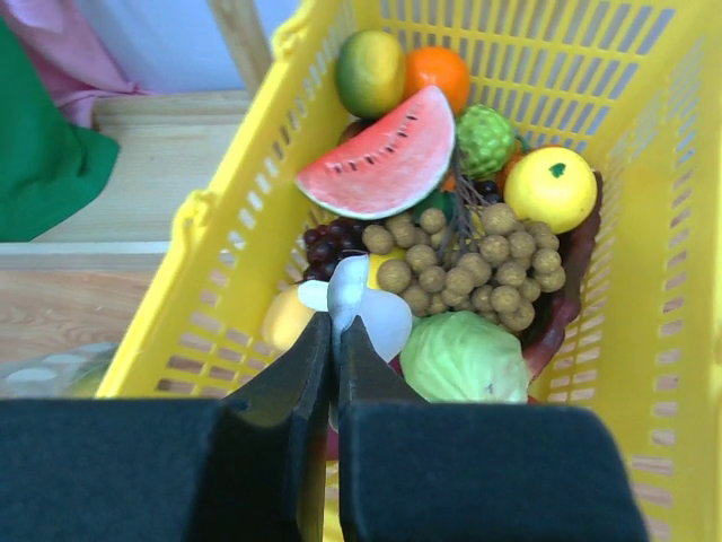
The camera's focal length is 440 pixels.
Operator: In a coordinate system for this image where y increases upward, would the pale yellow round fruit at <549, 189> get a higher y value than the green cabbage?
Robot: Yes
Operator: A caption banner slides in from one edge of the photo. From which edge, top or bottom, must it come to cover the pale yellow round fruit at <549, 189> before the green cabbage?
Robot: Top
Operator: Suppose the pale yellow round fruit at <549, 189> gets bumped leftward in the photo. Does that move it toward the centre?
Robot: Yes
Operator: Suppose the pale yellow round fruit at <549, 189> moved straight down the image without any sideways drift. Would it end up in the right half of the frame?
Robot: Yes
